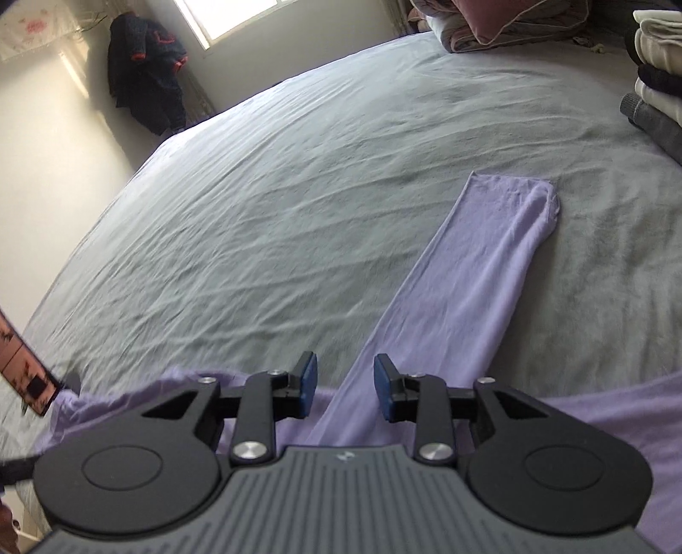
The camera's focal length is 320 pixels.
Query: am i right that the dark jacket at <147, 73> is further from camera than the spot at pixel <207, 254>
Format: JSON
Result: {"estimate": true}
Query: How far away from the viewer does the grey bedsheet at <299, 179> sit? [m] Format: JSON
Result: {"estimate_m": 0.415}
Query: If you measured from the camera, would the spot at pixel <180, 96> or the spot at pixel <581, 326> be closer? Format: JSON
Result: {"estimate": "spot at pixel <581, 326>"}
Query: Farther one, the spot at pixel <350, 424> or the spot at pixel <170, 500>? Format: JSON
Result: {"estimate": "spot at pixel <350, 424>"}
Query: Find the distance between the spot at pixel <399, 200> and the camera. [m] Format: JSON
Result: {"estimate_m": 0.296}
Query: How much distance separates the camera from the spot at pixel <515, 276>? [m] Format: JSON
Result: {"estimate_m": 0.189}
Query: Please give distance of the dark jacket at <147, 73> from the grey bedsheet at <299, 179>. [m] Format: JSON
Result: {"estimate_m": 2.334}
